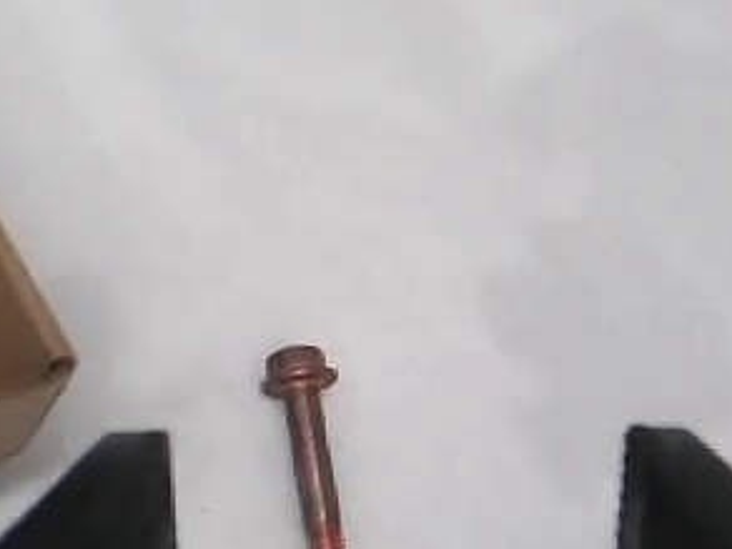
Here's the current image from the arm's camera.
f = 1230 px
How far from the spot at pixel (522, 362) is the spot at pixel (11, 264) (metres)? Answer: 0.170m
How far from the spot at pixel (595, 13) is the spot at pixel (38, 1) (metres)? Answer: 0.218m
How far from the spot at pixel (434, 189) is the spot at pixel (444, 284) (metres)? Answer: 0.035m
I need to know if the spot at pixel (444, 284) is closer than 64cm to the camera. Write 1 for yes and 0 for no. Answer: 1
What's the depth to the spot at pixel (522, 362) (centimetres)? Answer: 37.7cm
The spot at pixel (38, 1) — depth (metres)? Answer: 0.363m
